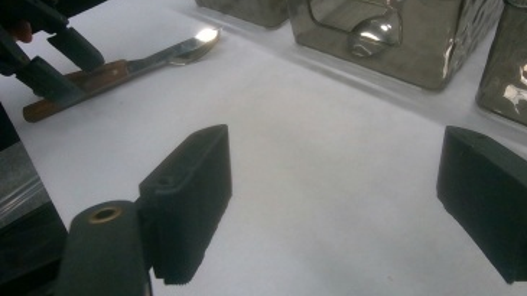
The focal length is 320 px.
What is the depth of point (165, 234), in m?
0.067
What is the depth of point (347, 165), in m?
0.207
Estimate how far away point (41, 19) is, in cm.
26.9
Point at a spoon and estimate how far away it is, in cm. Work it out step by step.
Position in the image: (120, 71)
Endpoints: (24, 108), (218, 34)
Apparent span = √((218 - 24)² + (108 - 34)²) = 208 px
Real span ≈ 19.5 cm
Distance = focal length × real span / apparent span = 320 × 19.5 / 208 = 30.0 cm
